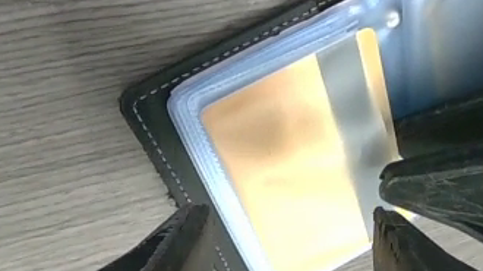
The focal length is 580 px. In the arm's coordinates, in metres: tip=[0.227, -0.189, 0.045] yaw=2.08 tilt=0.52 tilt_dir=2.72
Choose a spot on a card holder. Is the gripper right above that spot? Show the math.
Card holder: at (454, 18)
Spot straight below the gripper: (257, 168)
Gap right in the image ≈ 0.064 m
Gap up in the image ≈ 0.036 m
Image right, in the arm's axes = (cos(yaw), sin(yaw)) = (cos(2.08), sin(2.08)) = (-0.487, 0.873)
Image up, in the arm's axes = (-sin(yaw), cos(yaw)) = (-0.873, -0.487)
Move = gap right * image right + gap up * image up = 0.064 * (-0.487, 0.873) + 0.036 * (-0.873, -0.487) = (-0.063, 0.038) m
Target = tip + move = (0.227, -0.189) + (-0.063, 0.038) = (0.164, -0.151) m
Distance to move = sqrt((-0.063)^2 + 0.038^2) = 0.074 m
Lined up (within 0.02 m)? 0.074 >= 0.02, so no
